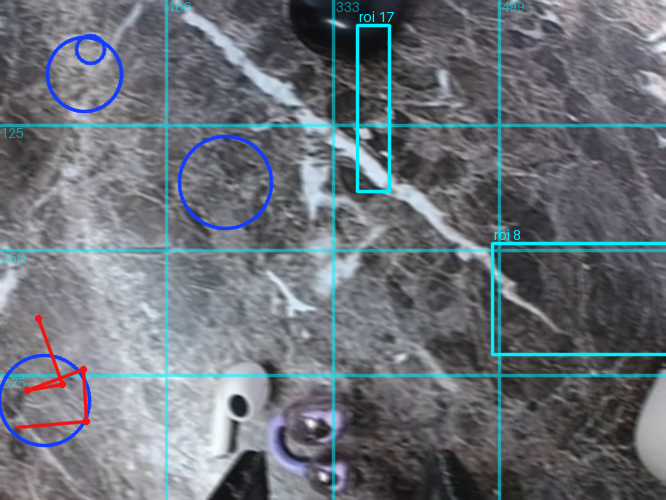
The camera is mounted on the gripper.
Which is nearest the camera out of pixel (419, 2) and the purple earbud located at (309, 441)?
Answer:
The purple earbud located at (309, 441) is closest.
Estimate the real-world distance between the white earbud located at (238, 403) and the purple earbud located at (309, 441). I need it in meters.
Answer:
Straight line: 0.021 meters.
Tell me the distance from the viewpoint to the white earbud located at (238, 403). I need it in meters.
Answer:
The depth is 0.126 meters.
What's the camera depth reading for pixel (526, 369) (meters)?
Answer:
About 0.134 meters.
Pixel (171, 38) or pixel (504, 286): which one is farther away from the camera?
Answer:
Pixel (171, 38) is more distant.
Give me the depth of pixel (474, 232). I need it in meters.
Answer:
It's 0.144 meters away.
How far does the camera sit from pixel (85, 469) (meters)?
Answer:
Roughly 0.141 meters from the viewpoint.
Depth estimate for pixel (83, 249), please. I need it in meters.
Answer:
Pixel (83, 249) sits about 0.156 meters away.
